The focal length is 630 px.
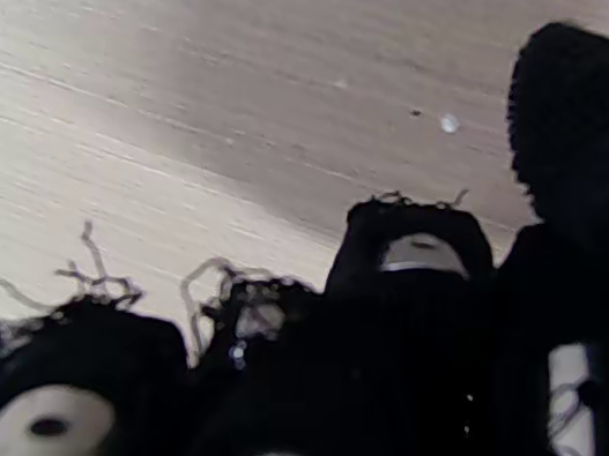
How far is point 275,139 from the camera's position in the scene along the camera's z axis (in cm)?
13.7

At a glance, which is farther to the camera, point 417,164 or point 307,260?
point 307,260

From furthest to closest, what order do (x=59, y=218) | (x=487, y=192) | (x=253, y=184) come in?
(x=59, y=218) > (x=253, y=184) > (x=487, y=192)

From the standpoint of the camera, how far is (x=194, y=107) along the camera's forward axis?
0.140 metres

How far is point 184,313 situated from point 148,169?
0.195 ft

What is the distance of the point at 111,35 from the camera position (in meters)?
0.135

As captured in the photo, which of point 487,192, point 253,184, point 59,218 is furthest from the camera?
point 59,218

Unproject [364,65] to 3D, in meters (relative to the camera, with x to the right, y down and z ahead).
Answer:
(0.011, -0.030, 0.115)

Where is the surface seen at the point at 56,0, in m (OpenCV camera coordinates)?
(-0.052, -0.048, 0.135)

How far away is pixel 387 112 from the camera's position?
120mm

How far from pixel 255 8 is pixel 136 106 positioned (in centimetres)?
4.5

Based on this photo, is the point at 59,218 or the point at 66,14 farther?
the point at 59,218

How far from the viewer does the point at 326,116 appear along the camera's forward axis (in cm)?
12.7

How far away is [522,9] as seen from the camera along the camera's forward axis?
0.096 metres

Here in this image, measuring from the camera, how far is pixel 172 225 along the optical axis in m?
0.173

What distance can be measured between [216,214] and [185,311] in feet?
0.169

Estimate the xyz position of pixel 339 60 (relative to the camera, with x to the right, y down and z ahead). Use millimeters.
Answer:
(7, -31, 116)

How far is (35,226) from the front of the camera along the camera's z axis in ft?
0.663

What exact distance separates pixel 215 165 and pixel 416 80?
57 millimetres

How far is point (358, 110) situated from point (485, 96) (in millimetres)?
25

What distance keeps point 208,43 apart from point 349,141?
0.112 ft

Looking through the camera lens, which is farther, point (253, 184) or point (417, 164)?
point (253, 184)

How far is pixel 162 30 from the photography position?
0.129m
